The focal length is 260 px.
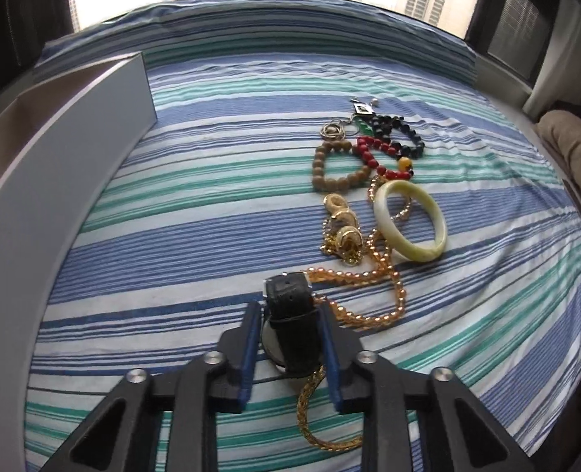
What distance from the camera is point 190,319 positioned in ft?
0.50

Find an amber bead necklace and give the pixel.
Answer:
[372,284]

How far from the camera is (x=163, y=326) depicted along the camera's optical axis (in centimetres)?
14.8

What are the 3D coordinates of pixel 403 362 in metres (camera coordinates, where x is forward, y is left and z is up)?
(0.149, -0.079, -0.087)

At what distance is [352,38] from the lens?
17.23 inches

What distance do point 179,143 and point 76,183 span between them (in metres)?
0.12

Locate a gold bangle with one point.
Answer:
(310, 421)

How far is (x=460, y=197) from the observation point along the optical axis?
243mm

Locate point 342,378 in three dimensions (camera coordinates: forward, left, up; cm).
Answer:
(7.1, -1.7, -4.5)

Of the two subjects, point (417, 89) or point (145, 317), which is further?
point (417, 89)

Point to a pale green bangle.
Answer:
[410,222]

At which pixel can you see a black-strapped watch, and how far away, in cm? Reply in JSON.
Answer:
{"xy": [292, 301], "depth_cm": 10.4}

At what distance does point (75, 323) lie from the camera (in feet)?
0.44

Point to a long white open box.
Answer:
(41, 202)

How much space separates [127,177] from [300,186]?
0.567 feet

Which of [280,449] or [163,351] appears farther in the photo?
[163,351]

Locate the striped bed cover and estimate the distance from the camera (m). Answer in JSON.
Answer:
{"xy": [207, 227], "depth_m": 0.193}

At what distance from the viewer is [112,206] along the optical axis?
0.20 metres

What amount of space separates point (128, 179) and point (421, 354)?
299mm

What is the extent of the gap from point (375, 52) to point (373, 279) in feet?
1.86

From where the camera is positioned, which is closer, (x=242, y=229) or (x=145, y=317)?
(x=145, y=317)

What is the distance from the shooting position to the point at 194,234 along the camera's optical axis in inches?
7.40

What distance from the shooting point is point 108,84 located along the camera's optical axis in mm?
162
